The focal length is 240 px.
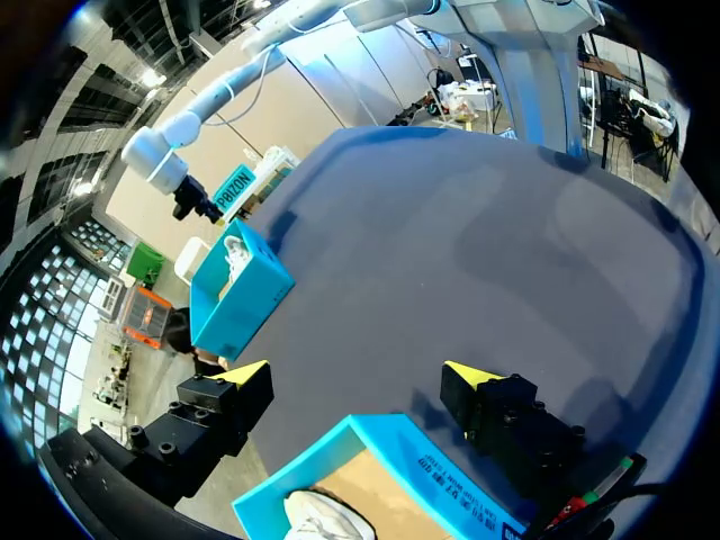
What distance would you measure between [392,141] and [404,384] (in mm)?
730

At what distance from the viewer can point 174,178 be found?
412 mm

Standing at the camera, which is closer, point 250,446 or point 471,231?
point 471,231

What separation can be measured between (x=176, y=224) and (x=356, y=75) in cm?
246.0

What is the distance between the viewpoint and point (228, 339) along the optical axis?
0.546m

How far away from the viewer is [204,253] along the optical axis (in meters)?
2.004

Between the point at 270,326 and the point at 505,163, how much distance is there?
69.5 centimetres

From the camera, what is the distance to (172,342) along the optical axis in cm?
71.1

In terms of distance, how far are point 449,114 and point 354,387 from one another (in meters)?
2.627

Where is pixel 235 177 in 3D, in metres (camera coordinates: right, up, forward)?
(-0.956, 0.771, 1.572)

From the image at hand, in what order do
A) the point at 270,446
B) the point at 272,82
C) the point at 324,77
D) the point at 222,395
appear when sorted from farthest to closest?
the point at 324,77, the point at 272,82, the point at 270,446, the point at 222,395

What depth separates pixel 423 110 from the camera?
2.315 metres

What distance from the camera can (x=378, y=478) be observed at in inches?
10.31

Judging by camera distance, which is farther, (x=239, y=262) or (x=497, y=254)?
(x=239, y=262)

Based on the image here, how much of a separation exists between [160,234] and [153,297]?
149.8 cm

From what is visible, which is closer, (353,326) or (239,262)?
(353,326)

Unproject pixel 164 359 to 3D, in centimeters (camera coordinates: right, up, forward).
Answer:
(-342.6, -148.6, 298.7)

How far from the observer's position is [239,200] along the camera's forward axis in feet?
5.403

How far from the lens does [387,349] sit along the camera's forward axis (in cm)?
37.9

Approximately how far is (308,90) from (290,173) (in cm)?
138.7

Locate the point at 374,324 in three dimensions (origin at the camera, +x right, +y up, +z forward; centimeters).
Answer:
(2.9, -8.7, 41.7)

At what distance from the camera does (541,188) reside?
346mm

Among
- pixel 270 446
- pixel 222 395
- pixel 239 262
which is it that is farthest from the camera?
pixel 239 262
